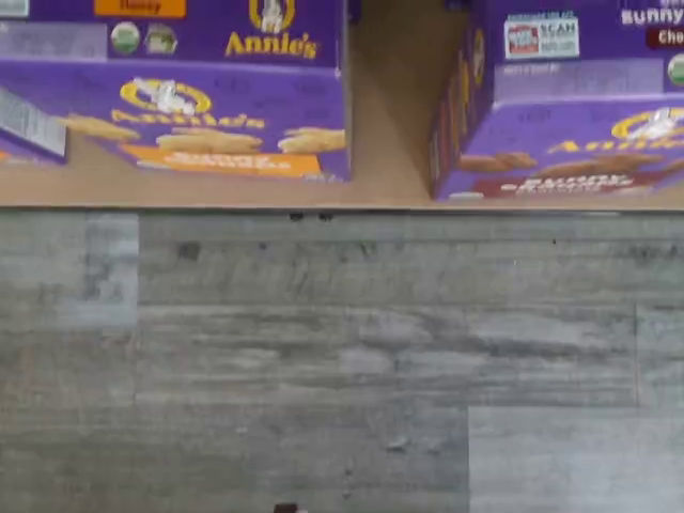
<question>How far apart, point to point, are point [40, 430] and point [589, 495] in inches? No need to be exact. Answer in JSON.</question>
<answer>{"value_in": 16}</answer>
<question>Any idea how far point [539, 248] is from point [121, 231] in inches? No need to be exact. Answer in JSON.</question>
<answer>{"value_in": 12}</answer>
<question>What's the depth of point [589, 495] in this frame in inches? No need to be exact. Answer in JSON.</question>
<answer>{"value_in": 19}</answer>
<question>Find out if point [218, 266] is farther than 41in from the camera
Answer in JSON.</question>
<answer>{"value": false}</answer>
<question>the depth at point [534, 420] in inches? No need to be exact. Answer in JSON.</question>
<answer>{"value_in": 19}</answer>
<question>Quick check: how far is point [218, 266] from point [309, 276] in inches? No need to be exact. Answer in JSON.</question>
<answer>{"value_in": 3}</answer>
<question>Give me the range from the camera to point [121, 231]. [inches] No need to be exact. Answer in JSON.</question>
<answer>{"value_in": 19}</answer>
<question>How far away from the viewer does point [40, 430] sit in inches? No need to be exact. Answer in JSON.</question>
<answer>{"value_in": 19}</answer>
